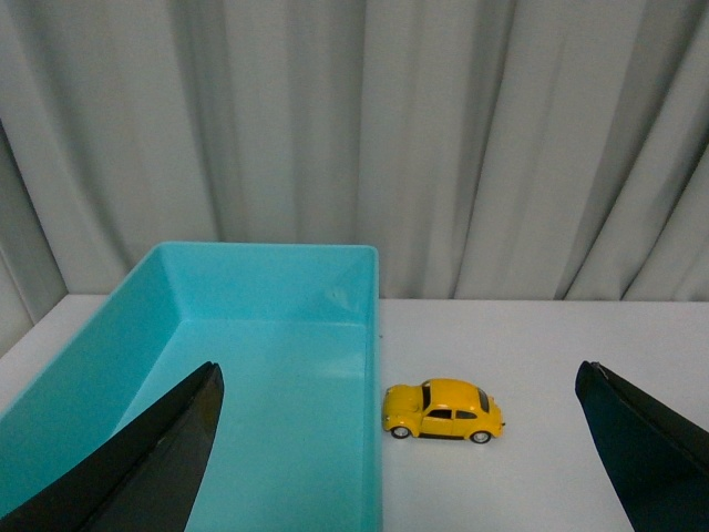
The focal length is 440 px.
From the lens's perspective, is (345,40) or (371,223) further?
(371,223)

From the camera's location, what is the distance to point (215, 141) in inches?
18.59

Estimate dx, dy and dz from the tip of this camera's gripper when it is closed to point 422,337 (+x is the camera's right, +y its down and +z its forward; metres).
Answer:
(0.071, 0.055, 0.415)

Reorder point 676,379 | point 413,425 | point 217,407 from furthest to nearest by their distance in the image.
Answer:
point 676,379 > point 413,425 > point 217,407

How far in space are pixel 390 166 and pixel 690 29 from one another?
0.303 m

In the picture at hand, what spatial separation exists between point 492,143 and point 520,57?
83mm

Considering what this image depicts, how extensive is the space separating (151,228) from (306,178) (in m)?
0.200

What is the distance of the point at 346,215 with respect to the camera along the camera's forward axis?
0.515 metres

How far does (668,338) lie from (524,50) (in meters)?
0.377

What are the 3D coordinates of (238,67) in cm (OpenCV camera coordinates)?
(-11.0, -19.5, 41.8)

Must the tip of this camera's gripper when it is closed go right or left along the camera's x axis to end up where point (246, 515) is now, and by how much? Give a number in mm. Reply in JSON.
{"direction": "left", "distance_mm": 90}

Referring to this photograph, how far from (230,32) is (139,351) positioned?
1.041 ft

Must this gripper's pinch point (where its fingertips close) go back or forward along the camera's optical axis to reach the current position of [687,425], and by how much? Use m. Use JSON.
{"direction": "back", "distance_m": 0.024}

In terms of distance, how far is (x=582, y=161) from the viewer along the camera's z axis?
1.503ft

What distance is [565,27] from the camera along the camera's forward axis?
0.385 meters

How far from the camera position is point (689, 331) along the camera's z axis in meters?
0.532

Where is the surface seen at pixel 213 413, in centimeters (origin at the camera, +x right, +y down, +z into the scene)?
(-3.0, 3.0, 9.5)

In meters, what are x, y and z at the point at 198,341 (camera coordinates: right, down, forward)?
(-0.176, 0.079, 0.500)

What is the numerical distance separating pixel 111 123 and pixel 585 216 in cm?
53.3

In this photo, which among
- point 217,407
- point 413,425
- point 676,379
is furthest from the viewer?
point 676,379

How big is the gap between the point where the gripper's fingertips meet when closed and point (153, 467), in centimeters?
5.2

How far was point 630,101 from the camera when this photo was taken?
1.461ft

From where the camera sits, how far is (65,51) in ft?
1.374

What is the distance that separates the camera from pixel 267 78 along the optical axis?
42.1 cm

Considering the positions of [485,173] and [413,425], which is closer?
[413,425]

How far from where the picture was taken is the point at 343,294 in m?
0.512
